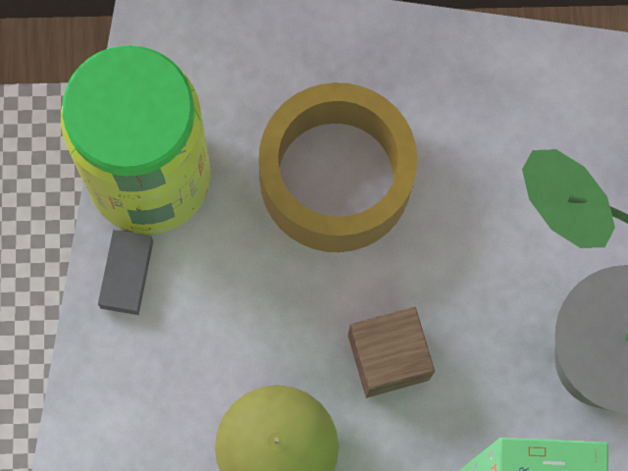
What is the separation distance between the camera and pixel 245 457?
0.935m

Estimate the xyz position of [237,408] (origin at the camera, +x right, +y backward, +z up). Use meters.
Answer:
(-0.046, -0.951, -0.104)

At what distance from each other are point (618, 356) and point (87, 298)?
13.37 inches

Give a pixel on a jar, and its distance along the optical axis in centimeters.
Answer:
(136,138), 89.2 centimeters

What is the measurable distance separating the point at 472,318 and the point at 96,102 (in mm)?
290

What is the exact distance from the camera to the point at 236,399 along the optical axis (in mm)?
1008

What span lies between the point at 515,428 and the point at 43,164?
353 mm

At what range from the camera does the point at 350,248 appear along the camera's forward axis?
3.363 feet

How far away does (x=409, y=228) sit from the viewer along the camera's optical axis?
40.81 inches

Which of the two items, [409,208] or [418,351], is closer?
[418,351]

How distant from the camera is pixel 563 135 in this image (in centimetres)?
105.3

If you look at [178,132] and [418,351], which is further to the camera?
[418,351]

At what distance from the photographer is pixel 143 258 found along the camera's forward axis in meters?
1.012

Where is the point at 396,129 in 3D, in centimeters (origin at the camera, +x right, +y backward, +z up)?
(5.3, -100.2, 6.8)

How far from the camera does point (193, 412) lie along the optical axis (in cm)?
100.6

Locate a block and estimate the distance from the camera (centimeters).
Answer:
[391, 351], 97.4 centimeters

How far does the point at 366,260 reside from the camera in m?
1.031

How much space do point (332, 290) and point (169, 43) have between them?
202mm
